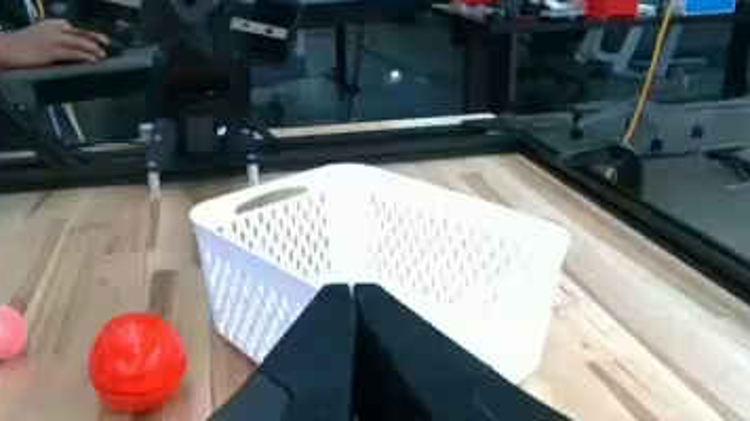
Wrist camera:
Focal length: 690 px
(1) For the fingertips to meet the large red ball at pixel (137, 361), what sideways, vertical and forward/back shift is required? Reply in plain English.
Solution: Move 9.5 centimeters left, 15.8 centimeters down and 21.7 centimeters forward.
